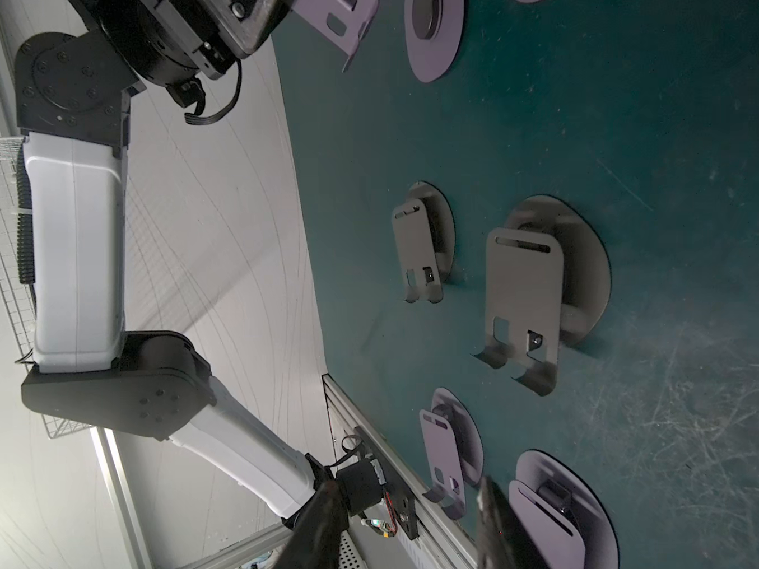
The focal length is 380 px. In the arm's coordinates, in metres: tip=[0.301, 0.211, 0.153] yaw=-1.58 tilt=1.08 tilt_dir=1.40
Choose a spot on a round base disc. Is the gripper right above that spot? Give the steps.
Round base disc: pixel (540, 469)
Spot straight below the gripper: (722, 364)
Error right in the image ≈ -0.082 m
Error up in the image ≈ -0.119 m
Image right, in the arm's axes = (cos(yaw), sin(yaw)) = (cos(-1.58), sin(-1.58)) = (-0.009, -1.000)
Image up, in the arm's axes = (-sin(yaw), cos(yaw)) = (1.000, -0.009)
Move = error right × image right + error up × image up = -0.082 × (-0.009, -1.000) + (-0.119) × (1.000, -0.009) = (-0.118, 0.083) m
Goal = tip + move = (0.301, 0.211) + (-0.118, 0.083) = (0.183, 0.294) m
Distance to move = √((-0.118)² + 0.083²) = 0.144 m
Lined up (within 0.02 m)? 0.144 ≥ 0.02, so no
